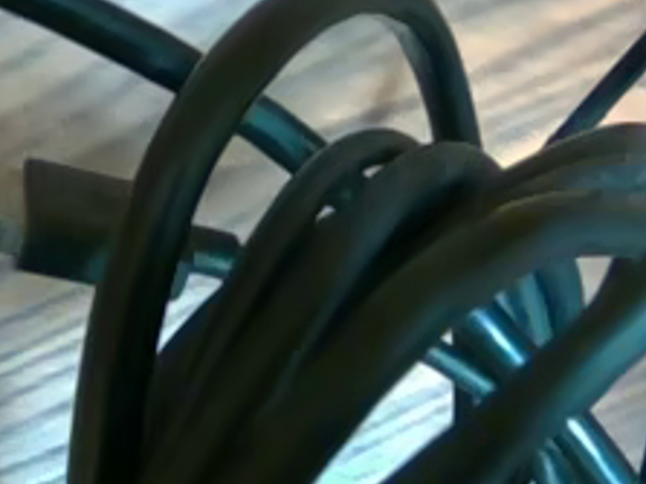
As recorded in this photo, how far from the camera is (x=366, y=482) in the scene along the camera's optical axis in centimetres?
21.0

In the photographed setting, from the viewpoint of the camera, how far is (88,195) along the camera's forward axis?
0.143m

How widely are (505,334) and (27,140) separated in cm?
10.5

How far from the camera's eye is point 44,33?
0.167 m

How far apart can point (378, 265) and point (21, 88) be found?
0.354 ft

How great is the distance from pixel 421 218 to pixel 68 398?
0.392ft

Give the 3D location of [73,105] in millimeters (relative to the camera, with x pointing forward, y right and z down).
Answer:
(172, -47, -26)

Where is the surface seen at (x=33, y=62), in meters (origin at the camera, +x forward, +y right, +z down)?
(0.167, -0.053, -0.033)

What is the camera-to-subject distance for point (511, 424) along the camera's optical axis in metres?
0.075

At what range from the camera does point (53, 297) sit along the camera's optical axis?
0.178 meters

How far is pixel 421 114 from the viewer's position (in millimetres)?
195

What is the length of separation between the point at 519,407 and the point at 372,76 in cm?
12.4

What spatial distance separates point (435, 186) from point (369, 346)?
0.018 metres

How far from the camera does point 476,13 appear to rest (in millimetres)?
195

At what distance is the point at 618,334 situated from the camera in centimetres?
7.2

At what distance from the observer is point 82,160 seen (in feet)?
0.572

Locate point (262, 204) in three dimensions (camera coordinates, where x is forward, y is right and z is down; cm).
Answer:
(18.7, -1.3, -0.7)
